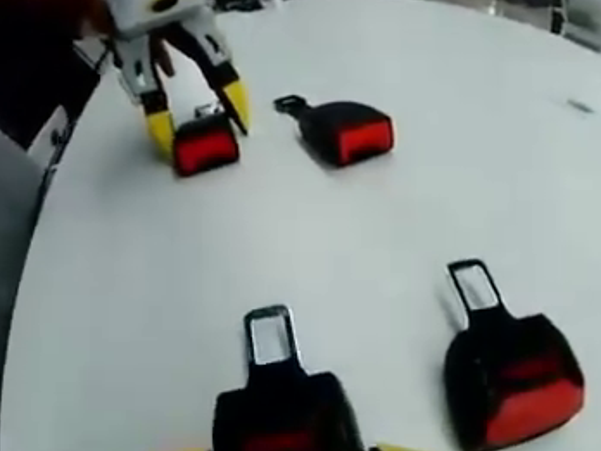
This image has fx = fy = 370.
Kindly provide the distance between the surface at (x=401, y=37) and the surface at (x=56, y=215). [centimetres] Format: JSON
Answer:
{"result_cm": 62}
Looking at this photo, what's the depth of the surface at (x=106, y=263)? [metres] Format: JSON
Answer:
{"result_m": 0.22}
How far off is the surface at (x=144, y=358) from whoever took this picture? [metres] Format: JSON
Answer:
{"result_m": 0.16}
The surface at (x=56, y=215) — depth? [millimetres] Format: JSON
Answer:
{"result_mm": 284}
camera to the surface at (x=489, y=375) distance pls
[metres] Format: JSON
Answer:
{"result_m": 0.10}
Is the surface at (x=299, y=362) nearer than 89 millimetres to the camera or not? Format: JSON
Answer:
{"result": false}
